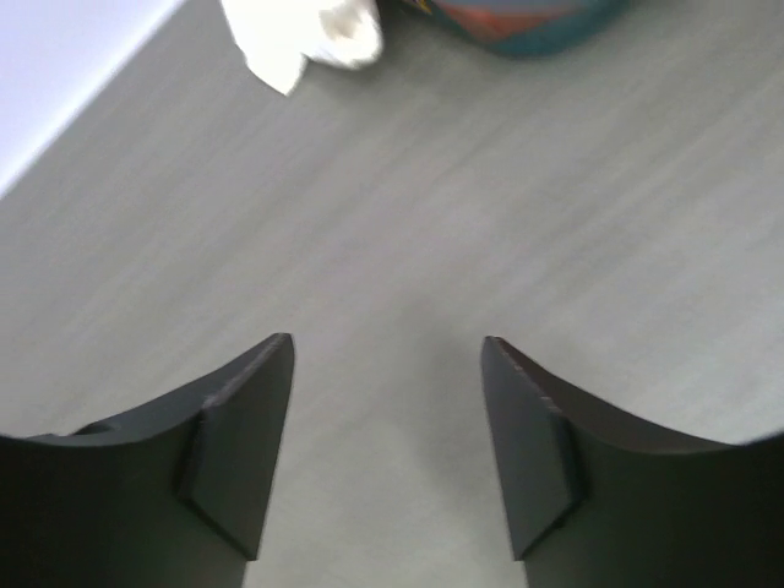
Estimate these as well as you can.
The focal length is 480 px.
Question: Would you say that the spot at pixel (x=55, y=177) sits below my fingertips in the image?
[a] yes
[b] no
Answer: [b]

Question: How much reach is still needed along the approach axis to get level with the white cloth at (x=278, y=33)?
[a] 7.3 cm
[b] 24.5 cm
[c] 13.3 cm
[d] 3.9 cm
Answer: [b]

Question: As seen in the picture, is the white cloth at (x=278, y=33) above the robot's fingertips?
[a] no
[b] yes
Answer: [b]

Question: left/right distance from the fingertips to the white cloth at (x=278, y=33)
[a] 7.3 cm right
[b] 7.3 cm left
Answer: [b]

